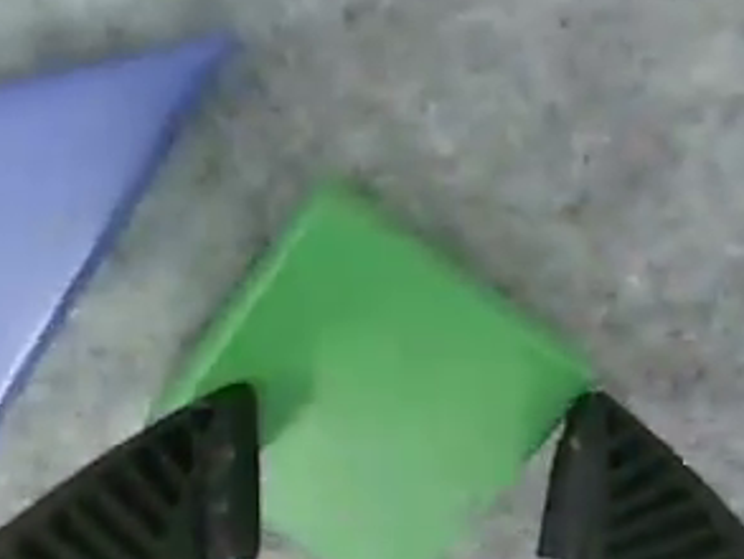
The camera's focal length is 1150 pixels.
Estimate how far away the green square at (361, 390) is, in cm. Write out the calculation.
Actual size ≈ 3.6 cm
Edge pixels: (239, 293), (493, 495)
Apparent size = √((493 − 239)² + (495 − 293)²) = 325 px
Depth = focal length × actual size ÷ apparent size = 1150 × 3.6 ÷ 325 = 12.7 cm
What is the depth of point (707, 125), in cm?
12.2
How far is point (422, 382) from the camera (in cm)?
12.4
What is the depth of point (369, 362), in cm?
12.3
